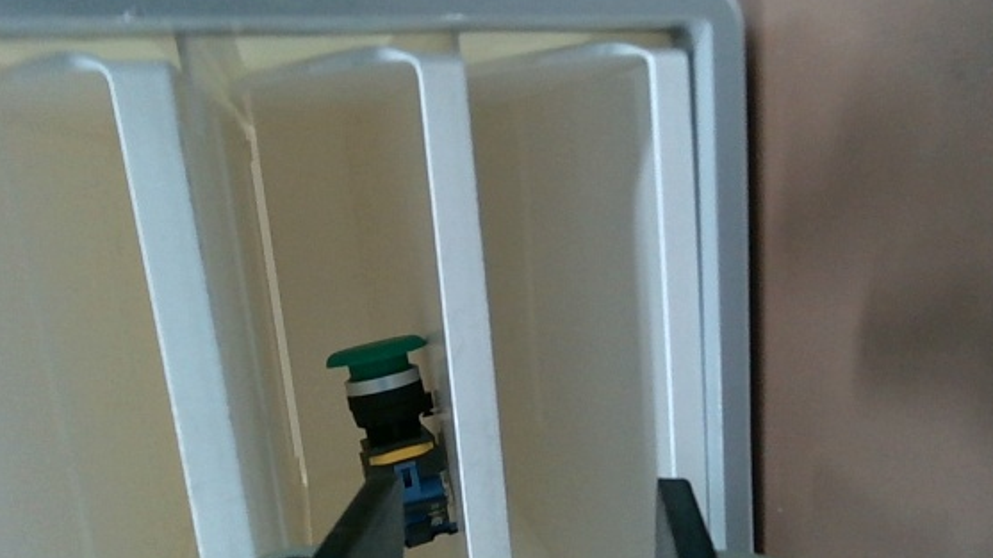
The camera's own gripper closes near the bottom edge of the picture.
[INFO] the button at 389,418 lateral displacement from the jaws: Left: 0.057 m.
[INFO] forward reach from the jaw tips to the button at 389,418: 0.096 m.
